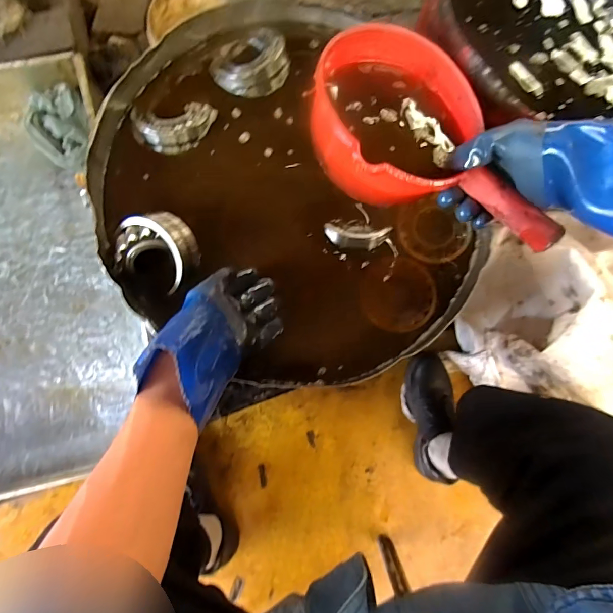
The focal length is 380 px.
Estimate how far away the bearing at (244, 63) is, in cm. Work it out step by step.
Endpoints: (210, 63), (290, 63)
True span ~ 12.4 cm
Span in pixels = 290 - 210 = 80 px
Depth = focal length * true span / span in pixels = 380 * 12.4 / 80 = 58.9 cm
